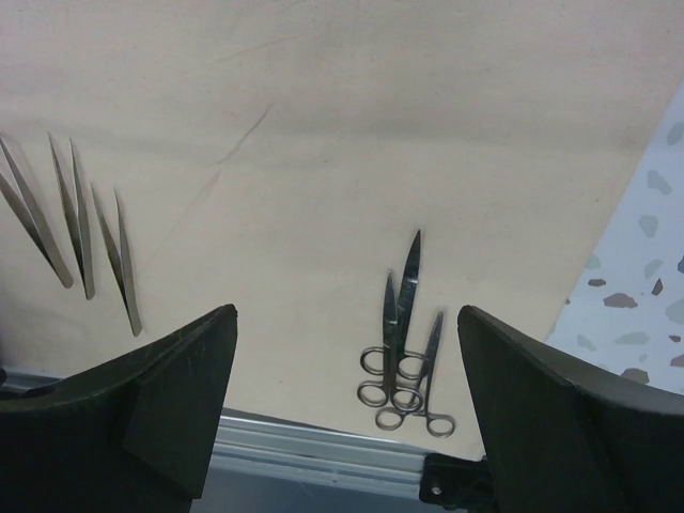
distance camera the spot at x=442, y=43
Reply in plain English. 199 millimetres, roughly.
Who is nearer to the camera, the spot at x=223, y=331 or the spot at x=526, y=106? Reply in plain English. The spot at x=223, y=331 is in front.
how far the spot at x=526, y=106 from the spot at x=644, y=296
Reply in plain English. About 150 millimetres apart.
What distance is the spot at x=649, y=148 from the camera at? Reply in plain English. 214 millimetres.
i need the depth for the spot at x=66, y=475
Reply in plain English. 61 millimetres, roughly.
